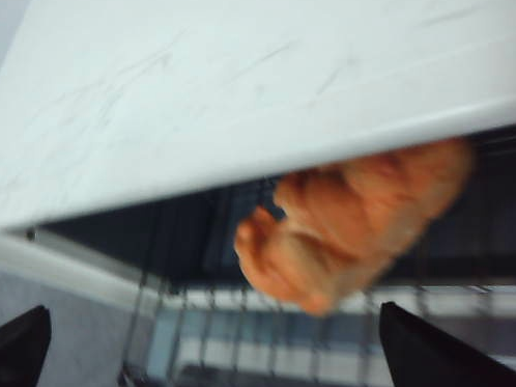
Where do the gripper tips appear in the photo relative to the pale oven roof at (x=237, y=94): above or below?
below

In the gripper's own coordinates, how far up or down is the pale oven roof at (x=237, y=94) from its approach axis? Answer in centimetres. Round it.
up: 6

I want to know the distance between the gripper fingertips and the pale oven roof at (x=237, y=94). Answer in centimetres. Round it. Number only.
6

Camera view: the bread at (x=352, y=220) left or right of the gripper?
right

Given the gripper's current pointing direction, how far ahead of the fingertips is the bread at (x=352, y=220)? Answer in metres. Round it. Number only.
0.05

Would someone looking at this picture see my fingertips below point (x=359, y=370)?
no

